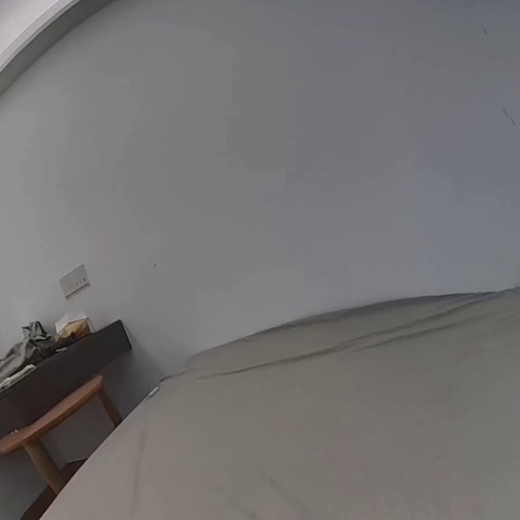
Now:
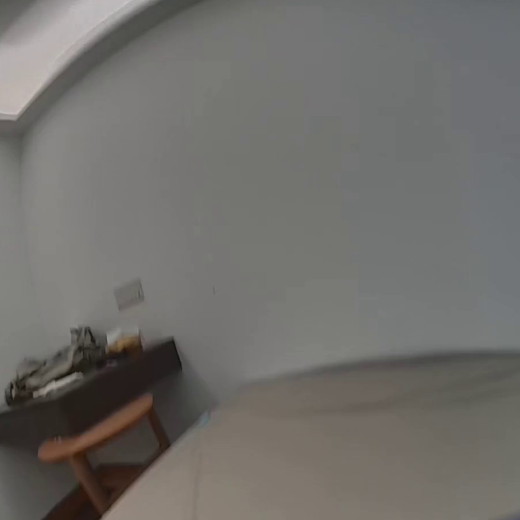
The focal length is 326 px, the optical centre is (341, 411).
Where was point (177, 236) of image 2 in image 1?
[116, 217]
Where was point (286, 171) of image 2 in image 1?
[217, 141]
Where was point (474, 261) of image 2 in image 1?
[410, 208]
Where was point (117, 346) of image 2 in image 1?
[66, 333]
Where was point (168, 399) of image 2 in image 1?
[119, 379]
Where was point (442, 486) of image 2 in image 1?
[380, 413]
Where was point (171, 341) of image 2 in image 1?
[118, 323]
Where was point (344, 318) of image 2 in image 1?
[284, 278]
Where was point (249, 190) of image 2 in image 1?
[182, 164]
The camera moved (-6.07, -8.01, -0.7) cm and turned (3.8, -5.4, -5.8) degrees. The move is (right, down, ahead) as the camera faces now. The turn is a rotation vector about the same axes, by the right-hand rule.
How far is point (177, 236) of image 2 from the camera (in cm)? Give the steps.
Match in image 1: (116, 217)
Lens distortion: too large to triangulate
Depth by eye ≈ 103.9 cm
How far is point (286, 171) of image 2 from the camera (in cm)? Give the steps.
Match in image 1: (217, 141)
Lens distortion: too large to triangulate
Depth by eye ≈ 89.8 cm
